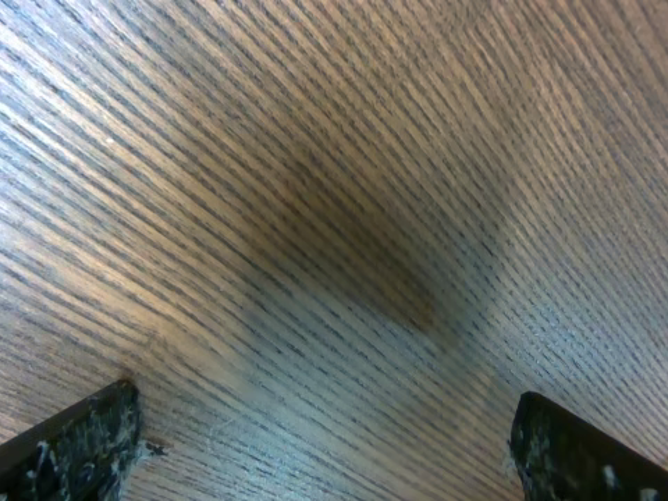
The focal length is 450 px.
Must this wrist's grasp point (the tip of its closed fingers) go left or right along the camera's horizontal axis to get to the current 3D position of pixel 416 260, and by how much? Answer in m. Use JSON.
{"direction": "right", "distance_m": 0.019}

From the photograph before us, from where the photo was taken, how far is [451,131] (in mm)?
87

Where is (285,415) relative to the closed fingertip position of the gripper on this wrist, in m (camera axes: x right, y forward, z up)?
(-0.010, 0.012, -0.005)

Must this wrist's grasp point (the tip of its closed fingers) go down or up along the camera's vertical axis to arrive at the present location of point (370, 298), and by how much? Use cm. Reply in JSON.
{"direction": "up", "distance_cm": 2.4}

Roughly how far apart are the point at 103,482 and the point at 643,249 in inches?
5.05

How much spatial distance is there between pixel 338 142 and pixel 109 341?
60mm

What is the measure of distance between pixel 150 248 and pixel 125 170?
15 millimetres

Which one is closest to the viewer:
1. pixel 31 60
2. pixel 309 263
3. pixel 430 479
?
pixel 31 60

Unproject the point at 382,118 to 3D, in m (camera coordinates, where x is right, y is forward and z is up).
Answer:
(0.009, 0.083, 0.024)

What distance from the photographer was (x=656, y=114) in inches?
3.71

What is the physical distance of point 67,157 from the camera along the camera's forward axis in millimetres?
75

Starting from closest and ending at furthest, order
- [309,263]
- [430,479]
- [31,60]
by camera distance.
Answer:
[31,60] → [309,263] → [430,479]

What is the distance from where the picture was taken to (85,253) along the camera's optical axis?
0.270ft

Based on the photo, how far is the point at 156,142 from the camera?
0.252ft

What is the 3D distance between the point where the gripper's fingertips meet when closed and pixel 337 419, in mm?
18

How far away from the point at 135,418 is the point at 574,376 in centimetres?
11.1

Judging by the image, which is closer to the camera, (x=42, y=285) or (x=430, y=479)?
(x=42, y=285)

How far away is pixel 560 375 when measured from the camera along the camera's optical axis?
0.397 feet

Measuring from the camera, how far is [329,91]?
0.079 metres

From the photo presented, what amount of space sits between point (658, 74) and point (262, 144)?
8.1cm

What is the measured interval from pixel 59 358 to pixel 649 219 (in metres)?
0.133

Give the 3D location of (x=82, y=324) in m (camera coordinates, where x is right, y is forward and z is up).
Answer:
(-0.049, 0.088, -0.015)

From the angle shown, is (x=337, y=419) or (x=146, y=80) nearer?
(x=146, y=80)

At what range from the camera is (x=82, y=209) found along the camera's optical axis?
0.259 feet

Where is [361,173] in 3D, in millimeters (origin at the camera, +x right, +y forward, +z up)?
(5, 87, 15)

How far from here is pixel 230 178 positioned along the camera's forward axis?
82 millimetres
